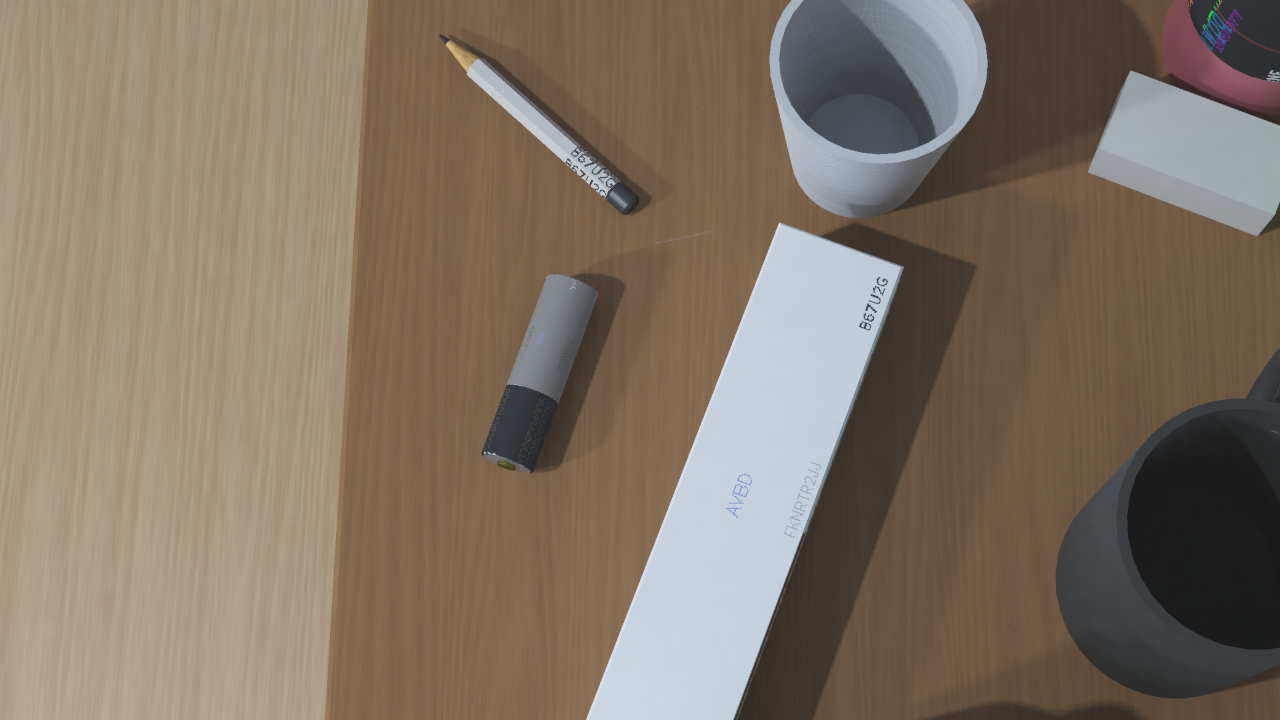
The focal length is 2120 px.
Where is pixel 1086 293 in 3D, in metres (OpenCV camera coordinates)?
(0.151, -0.023, 0.719)

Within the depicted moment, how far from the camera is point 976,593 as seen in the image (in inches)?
27.31

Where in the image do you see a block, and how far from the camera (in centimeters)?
(1192, 153), 70.6 centimeters

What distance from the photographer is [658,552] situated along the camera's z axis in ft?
2.177

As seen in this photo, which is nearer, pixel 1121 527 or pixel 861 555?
pixel 1121 527

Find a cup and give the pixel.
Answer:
(873, 95)

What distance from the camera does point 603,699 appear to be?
652mm

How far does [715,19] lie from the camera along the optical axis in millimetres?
748

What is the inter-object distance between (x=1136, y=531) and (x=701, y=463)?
146 mm

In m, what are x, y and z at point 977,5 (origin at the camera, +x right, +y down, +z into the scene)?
(0.119, -0.125, 0.746)

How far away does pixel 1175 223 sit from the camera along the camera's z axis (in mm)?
724

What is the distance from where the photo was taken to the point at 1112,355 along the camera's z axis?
2.339 feet

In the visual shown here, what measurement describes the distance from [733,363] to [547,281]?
74mm

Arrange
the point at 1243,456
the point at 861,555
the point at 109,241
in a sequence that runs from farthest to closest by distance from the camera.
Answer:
the point at 109,241 → the point at 861,555 → the point at 1243,456

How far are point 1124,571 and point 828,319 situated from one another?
137 millimetres

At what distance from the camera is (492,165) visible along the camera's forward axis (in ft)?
2.414

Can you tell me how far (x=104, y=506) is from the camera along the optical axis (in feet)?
5.122

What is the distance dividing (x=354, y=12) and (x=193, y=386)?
0.320 metres

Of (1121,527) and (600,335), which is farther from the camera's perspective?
(600,335)
